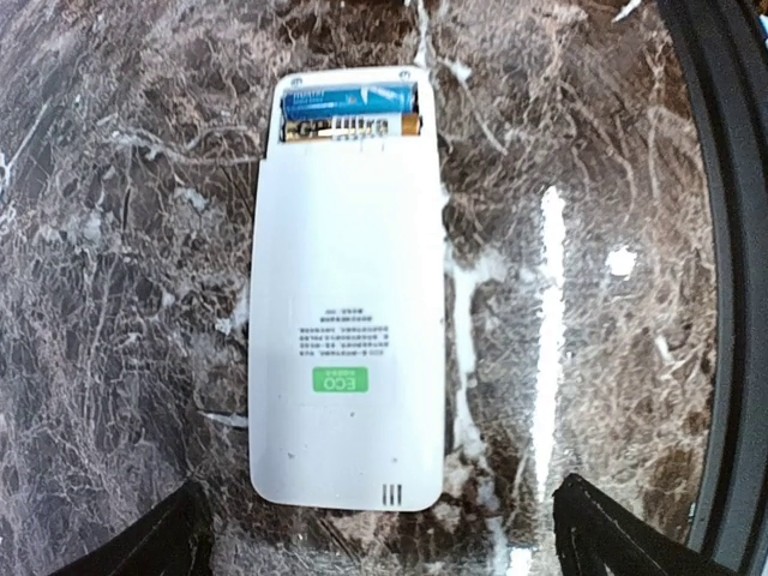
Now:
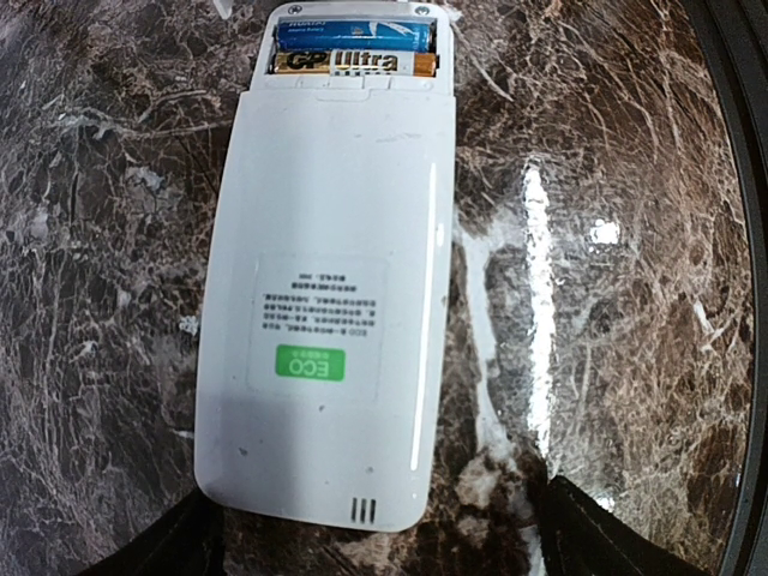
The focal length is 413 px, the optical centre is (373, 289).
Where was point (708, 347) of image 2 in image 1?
[668, 376]
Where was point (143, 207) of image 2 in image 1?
[189, 223]
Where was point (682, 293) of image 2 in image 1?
[645, 327]
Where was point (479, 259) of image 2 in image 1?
[466, 289]
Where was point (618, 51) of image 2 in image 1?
[609, 108]
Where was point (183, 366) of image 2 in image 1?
[215, 359]
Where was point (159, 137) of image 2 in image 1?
[205, 164]
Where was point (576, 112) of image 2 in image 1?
[563, 165]
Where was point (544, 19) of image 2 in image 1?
[543, 78]
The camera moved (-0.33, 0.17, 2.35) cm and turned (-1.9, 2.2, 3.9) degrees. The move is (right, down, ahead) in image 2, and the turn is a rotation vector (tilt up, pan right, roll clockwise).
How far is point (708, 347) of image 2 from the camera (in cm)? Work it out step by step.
Same point in image 1: (668, 376)
Lens distortion: too large to triangulate
Estimated depth ~ 9.5 cm
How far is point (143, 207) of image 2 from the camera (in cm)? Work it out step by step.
Same point in image 1: (189, 223)
Lens distortion: too large to triangulate
Estimated depth ~ 11.0 cm
